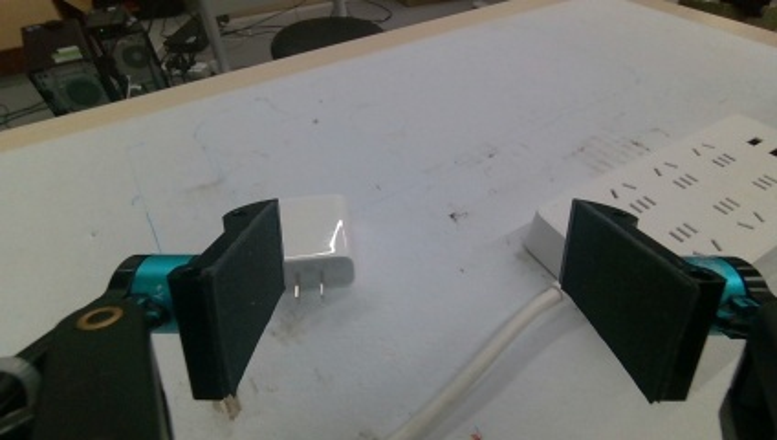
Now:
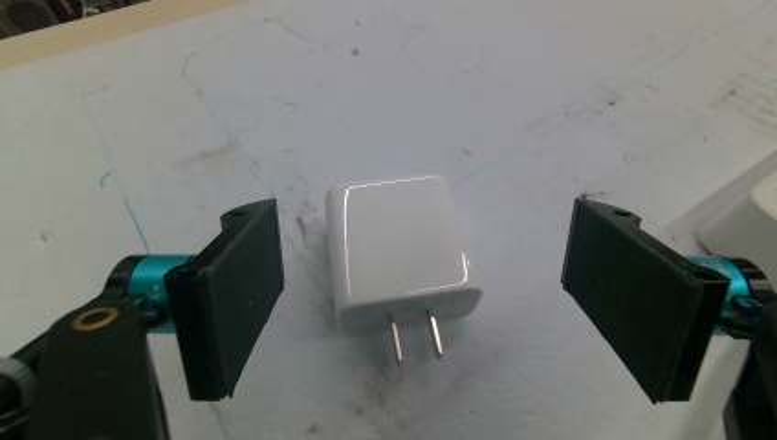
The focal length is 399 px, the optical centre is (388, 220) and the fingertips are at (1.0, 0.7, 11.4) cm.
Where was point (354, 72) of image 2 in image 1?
[312, 134]
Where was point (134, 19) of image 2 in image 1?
[165, 99]
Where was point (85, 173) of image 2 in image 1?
[122, 196]
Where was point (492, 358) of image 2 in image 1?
[364, 308]
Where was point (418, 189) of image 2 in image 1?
[324, 202]
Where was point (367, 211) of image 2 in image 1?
[291, 213]
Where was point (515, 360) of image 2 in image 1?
[379, 309]
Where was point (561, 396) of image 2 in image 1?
[404, 331]
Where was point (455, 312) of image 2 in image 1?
[342, 277]
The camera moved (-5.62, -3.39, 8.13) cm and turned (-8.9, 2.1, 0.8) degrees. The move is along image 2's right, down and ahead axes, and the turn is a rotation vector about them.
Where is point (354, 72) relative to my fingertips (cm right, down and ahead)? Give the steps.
In image 1: (312, 134)
Lens distortion: small
Corrected for the turn = (312, 134) rotated by (8.9, -2.1, -0.8) degrees = (291, 67)
Parallax in x = 291 - 354 = -63 px
Pixels from centre = 291 - 388 = -97 px
Depth = (focal length × move right - pixels from centre × move ahead) / parallax = (399 × (-5.62) - (-97) × 8.13) / (-63) = (-2242.38 - (-788.61)) / (-63) = -1453.77 / (-63) = 23.1 cm
Right of the camera = (x - centre x) × depth / focal length = (354 - 388) × 23.1 / 399 = -2.0 cm
Down from the camera = (y - centre y) × depth / focal length = (72 - 220) × 23.1 / 399 = -8.6 cm
Offset = (right, down, depth) - fingertips = (-2.0, -8.6, 23.1) - (1.0, 0.7, 11.4) = (-3.0, -9.3, 11.7) cm
Between the fingers? no
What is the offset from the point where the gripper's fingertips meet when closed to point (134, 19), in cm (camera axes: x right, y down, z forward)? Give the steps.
In image 1: (165, 99)
Lens distortion: small
Corrected for the turn = (165, 99) rotated by (8.9, -2.1, -0.8) degrees = (128, 27)
Parallax in y = 27 - 19 = 8 px, too small to triangulate
Depth ≈ 25.7 cm
Right of the camera ≈ -16.6 cm
Down from the camera ≈ -13.1 cm
Offset = (right, down, depth) - fingertips = (-16.6, -13.1, 25.7) - (1.0, 0.7, 11.4) = (-17.6, -13.8, 14.3) cm
Between the fingers? no
